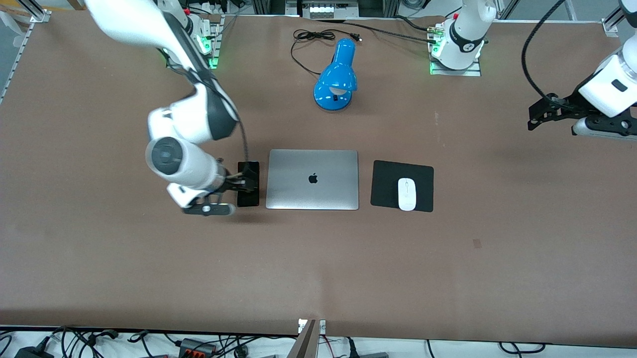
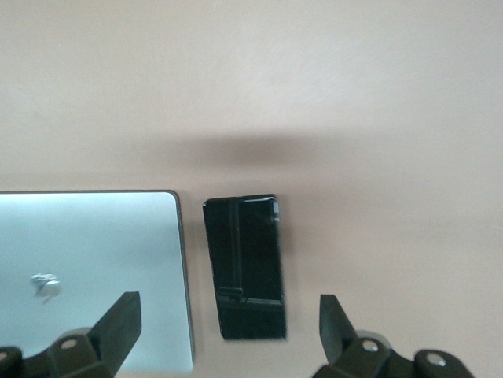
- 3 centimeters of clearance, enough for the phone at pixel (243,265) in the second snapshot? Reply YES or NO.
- NO
